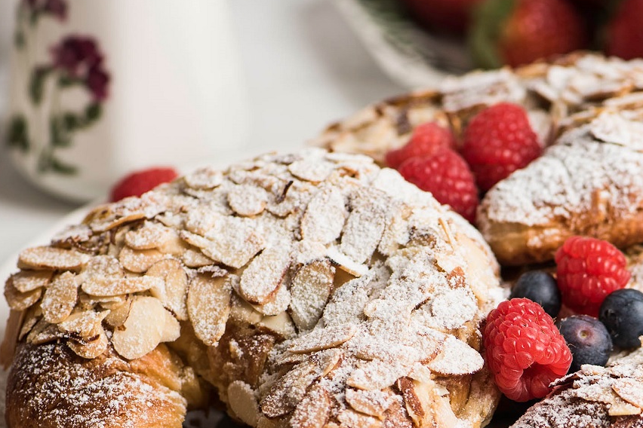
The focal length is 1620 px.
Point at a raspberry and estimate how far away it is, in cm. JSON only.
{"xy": [524, 350], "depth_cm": 39.1}
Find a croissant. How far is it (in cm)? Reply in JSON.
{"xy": [259, 343], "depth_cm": 40.8}
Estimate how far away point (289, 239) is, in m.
0.421
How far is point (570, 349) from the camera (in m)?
0.411
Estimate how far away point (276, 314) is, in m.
0.409
